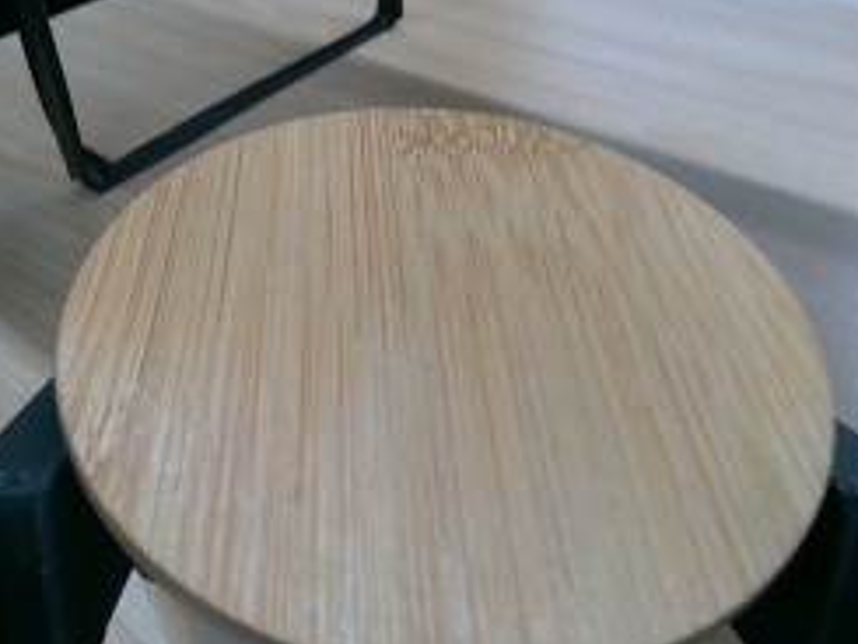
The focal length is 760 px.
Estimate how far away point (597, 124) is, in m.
0.318
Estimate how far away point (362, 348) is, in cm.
5.6
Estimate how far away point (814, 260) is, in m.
0.250
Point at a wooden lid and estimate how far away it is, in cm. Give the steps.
Position in the image: (446, 393)
Edges: (77, 278), (808, 522)
Size in pixels = √((808 - 77)² + (522 - 278)²) = 771 px
Actual size ≈ 5.5 cm
Distance = focal length · actual size / size in pixels = 760 · 5.5 / 771 = 5.4 cm
